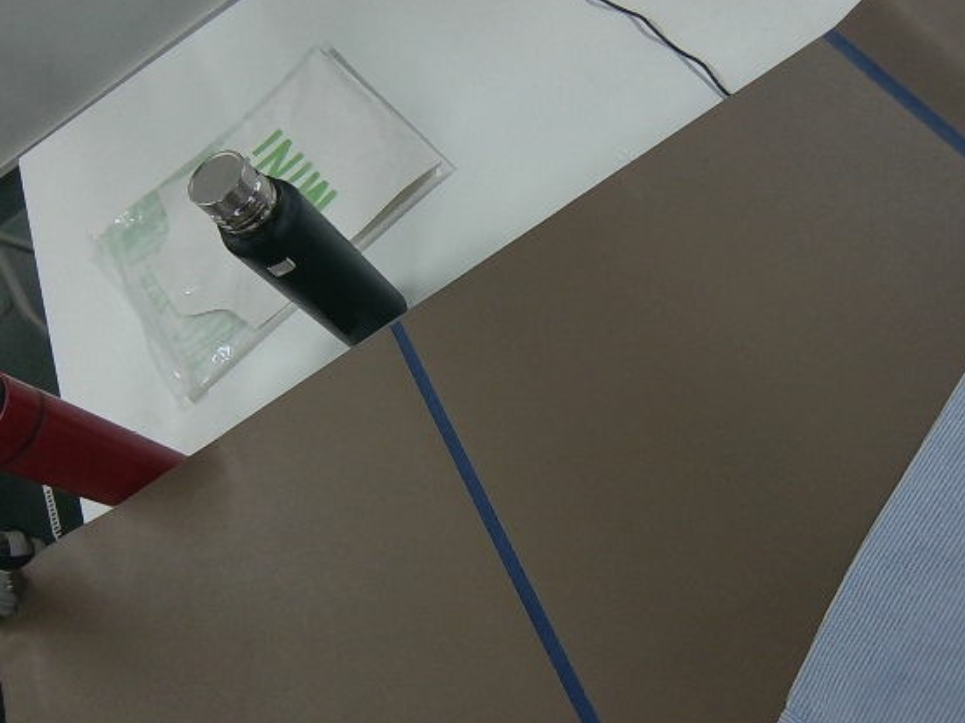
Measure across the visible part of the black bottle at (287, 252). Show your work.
Actual span: about 6.5 cm
Endpoints: (263, 276), (322, 218)
Apparent span = sqrt((322 - 263)^2 + (276 - 218)^2) = 83 px
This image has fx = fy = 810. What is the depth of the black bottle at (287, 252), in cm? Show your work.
Distance from the camera = focal length * actual span / apparent span = 810 * 6.5 / 83 = 63.4 cm
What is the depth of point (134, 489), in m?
0.65
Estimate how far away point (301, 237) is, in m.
0.61
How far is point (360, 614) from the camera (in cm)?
54.5
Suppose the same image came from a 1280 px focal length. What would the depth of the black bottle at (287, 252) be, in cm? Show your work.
Distance from the camera = focal length * actual span / apparent span = 1280 * 6.5 / 83 = 100.2 cm
